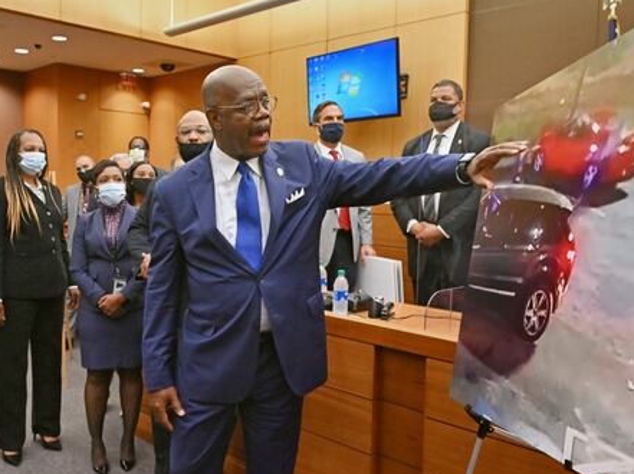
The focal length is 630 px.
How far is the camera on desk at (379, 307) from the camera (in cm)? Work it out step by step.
Edges: (367, 310), (394, 310)
Actual span ≈ 10.0 cm
Span in the image = 394 − 367 = 27 px
Distance = focal length × actual span / span in the image = 630 × 10.0 / 27 = 233.3 cm
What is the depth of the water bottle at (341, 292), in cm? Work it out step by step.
Edges: (341, 269), (340, 314)
Actual span ≈ 17.9 cm
Span in the image = √((341 − 340)² + (314 − 269)²) = 45 px
Distance = focal length × actual span / span in the image = 630 × 17.9 / 45 = 250.6 cm
